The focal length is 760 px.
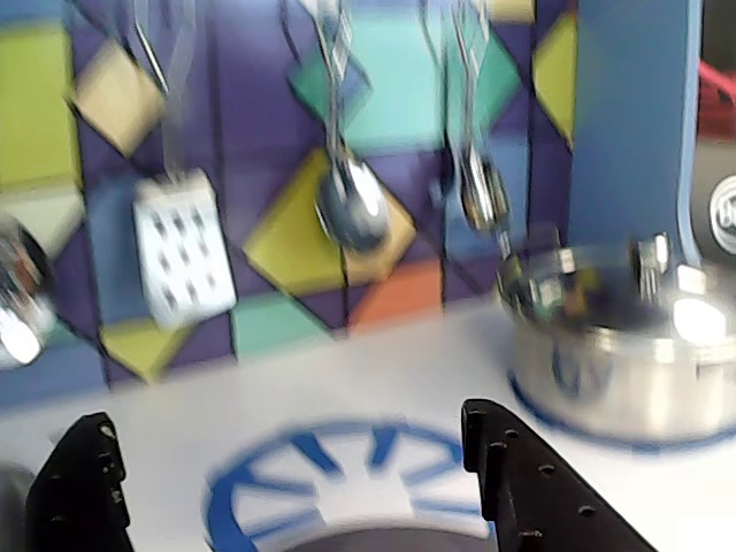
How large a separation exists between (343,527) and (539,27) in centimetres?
30.8

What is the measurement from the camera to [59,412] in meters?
0.313

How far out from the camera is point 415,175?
1.331ft

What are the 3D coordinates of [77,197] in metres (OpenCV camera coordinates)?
(-0.129, -0.031, 0.300)

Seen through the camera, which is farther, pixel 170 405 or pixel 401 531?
pixel 170 405

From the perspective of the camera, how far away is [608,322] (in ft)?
0.940

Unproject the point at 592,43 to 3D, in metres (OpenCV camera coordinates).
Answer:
(0.115, -0.134, 0.430)

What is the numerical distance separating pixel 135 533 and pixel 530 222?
0.309m

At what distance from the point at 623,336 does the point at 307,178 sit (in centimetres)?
17.0

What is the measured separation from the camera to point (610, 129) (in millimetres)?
431

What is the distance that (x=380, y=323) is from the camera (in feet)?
1.376

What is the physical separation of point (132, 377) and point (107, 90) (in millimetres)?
129

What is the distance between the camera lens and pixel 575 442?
0.292m

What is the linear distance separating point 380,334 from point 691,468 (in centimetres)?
18.5

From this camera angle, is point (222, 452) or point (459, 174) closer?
point (222, 452)

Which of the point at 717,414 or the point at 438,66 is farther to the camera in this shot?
the point at 438,66

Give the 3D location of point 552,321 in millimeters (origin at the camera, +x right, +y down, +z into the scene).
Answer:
(62, 19, 294)

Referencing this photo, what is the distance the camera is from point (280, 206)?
361mm

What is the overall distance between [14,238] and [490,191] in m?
0.245

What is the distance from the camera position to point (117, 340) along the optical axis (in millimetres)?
329

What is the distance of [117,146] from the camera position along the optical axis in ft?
1.004
